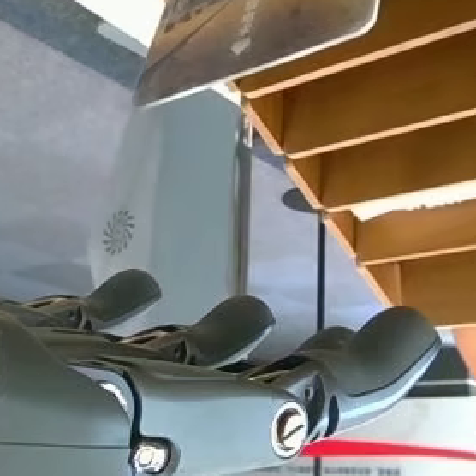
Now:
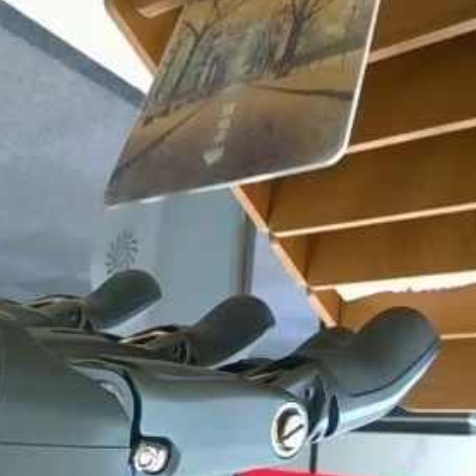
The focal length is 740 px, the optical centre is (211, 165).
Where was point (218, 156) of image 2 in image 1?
[245, 46]
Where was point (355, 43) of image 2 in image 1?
out of view
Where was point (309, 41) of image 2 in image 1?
out of view
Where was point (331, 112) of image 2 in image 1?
out of view
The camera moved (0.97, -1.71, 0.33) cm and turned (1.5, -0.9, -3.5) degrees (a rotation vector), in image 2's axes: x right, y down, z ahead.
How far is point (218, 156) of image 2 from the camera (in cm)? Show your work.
Match in image 1: (245, 46)
Lens distortion: small
Corrected for the turn = (245, 46) rotated by (-1.5, 0.9, 3.5) degrees = (263, 68)
Parallax in y = 68 - 156 = -88 px
Pixels from centre = 68 - 165 = -97 px
Depth = (focal length × move down - pixels from centre × move ahead) / parallax = (740 × (-1.71) - (-97) × 0.33) / (-88) = (-1265.4 - (-32.01)) / (-88) = -1233.39 / (-88) = 14.0 cm
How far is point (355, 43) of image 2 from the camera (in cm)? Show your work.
Match in image 1: out of view, so can't triangulate
Depth by eye ≈ 13.7 cm
